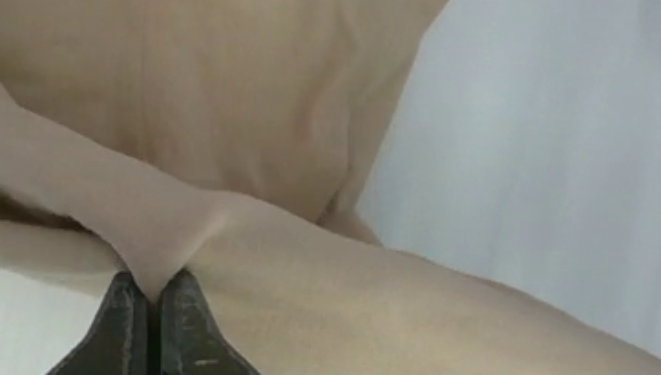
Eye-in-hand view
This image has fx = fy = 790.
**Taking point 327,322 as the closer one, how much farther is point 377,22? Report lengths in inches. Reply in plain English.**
Roughly 9.2 inches farther from the camera.

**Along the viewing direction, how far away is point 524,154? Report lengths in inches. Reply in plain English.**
The camera is 20.7 inches from point 524,154.

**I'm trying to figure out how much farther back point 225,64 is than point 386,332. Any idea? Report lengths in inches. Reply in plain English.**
Point 225,64 sits 6.2 inches further back.

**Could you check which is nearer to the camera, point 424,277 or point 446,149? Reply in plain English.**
Pretty sure it's point 424,277.

